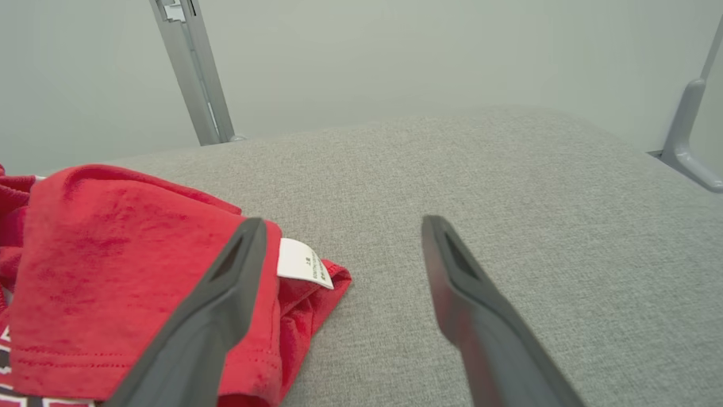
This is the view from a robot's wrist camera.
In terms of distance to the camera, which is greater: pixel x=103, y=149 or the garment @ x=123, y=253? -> pixel x=103, y=149
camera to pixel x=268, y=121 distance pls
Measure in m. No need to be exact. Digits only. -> 0.71
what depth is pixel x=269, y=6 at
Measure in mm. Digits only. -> 598
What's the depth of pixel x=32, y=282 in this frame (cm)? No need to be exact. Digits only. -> 16
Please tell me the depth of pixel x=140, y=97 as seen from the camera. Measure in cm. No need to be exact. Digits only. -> 63
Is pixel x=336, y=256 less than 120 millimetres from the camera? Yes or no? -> no
